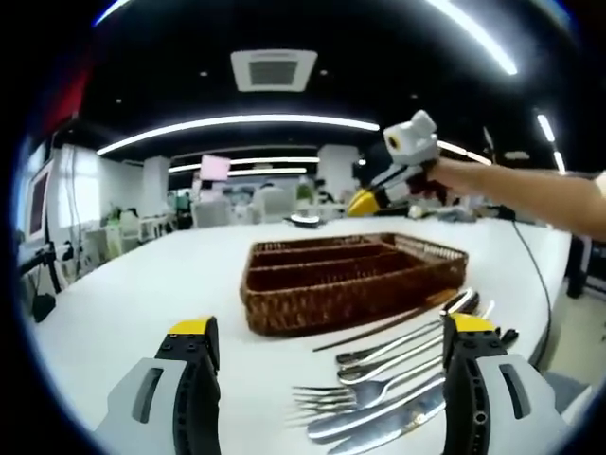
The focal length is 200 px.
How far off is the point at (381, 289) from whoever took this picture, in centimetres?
22.0 cm.
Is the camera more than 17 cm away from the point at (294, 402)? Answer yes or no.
No.
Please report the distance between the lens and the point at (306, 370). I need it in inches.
5.5 in.
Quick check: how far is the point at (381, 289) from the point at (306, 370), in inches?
4.9 in.
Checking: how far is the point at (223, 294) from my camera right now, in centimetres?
27.4 cm.
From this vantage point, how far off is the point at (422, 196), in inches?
12.0 in.
